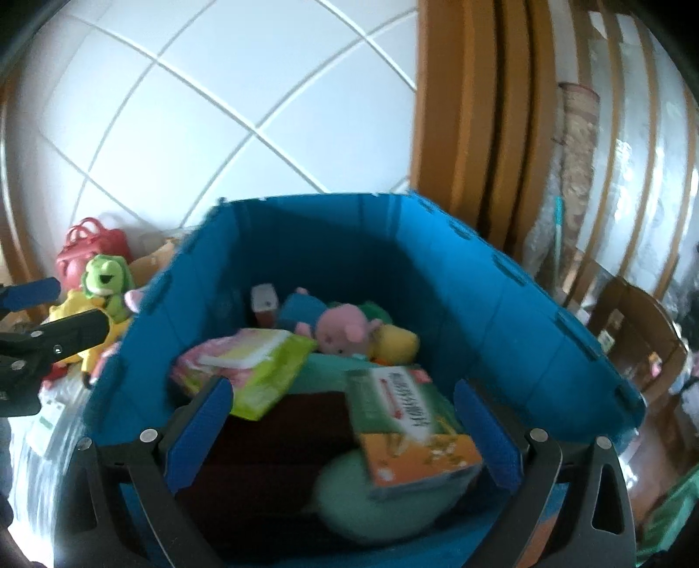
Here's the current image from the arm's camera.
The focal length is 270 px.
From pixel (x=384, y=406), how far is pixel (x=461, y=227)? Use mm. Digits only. 279
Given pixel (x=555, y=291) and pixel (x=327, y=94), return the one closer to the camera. pixel (x=327, y=94)
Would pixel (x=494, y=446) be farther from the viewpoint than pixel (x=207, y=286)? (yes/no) no
